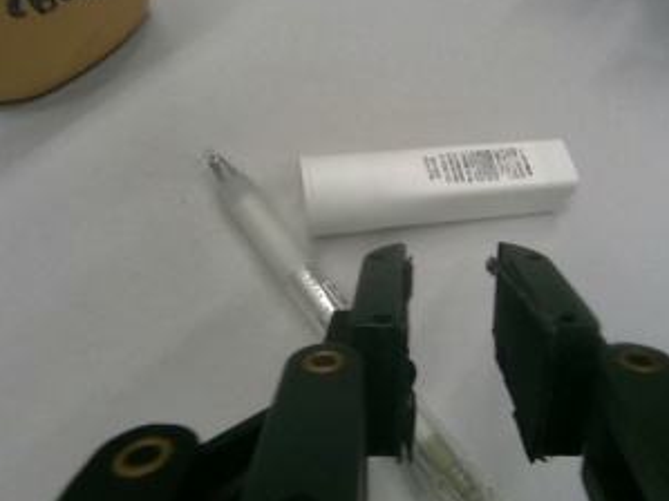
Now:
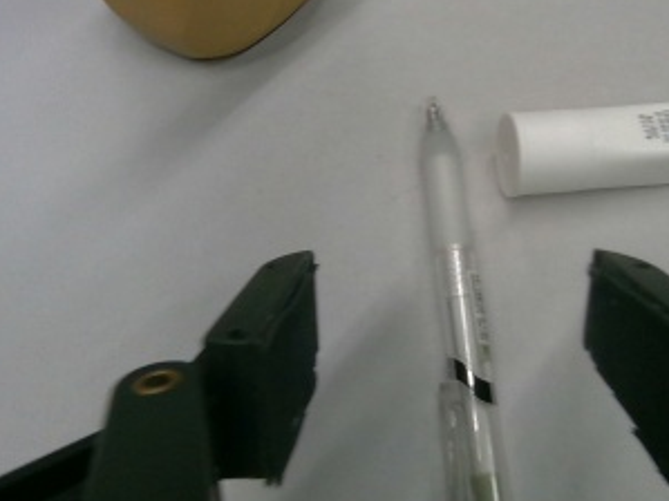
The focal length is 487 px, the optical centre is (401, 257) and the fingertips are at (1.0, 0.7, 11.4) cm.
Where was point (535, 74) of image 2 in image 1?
[345, 121]
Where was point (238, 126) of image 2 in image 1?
[29, 172]
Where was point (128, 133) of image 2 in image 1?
out of view
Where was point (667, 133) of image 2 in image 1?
[449, 173]
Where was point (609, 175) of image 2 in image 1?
[399, 214]
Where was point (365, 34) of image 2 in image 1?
[178, 82]
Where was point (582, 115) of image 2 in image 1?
[369, 158]
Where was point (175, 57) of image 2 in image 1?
out of view
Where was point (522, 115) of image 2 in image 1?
[310, 159]
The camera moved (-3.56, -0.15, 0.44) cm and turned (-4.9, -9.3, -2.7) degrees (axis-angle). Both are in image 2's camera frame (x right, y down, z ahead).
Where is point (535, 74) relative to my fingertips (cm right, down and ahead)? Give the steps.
Match in image 1: (345, 121)
Lens distortion: small
With the camera's turn undone = (345, 121) rotated by (4.9, 9.3, 2.7) degrees = (431, 75)
Shift in x = 431 - 535 = -104 px
Pixels from centre = 431 - 401 = 30 px
Depth = (focal length * move right - pixels from centre * move ahead) / shift = (487 * (-3.56) - 30 * 0.44) / (-104) = (-1733.72 - 13.2) / (-104) = -1746.92 / (-104) = 16.8 cm
Right of the camera = (x - centre x) * depth / focal length = (535 - 401) * 16.8 / 487 = 4.6 cm
Down from the camera = (y - centre y) * depth / focal length = (74 - 257) * 16.8 / 487 = -6.3 cm
Offset = (right, down, depth) - fingertips = (4.6, -6.3, 16.8) - (1.0, 0.7, 11.4) = (3.6, -7.0, 5.4) cm
Would the fingertips close on that exact spot? no
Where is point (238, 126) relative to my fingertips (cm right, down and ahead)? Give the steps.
Match in image 1: (29, 172)
Lens distortion: small
With the camera's turn undone = (29, 172) rotated by (4.9, 9.3, 2.7) degrees = (141, 125)
Shift in x = 141 - 238 = -97 px
Pixels from centre = 141 - 401 = -260 px
Depth = (focal length * move right - pixels from centre * move ahead) / shift = (487 * (-3.56) - (-260) * 0.44) / (-97) = (-1733.72 - (-114.4)) / (-97) = -1619.32 / (-97) = 16.7 cm
Right of the camera = (x - centre x) * depth / focal length = (238 - 401) * 16.7 / 487 = -5.6 cm
Down from the camera = (y - centre y) * depth / focal length = (126 - 257) * 16.7 / 487 = -4.5 cm
Offset = (right, down, depth) - fingertips = (-5.6, -4.5, 16.7) - (1.0, 0.7, 11.4) = (-6.6, -5.2, 5.3) cm
Would the fingertips close on that exact spot? no
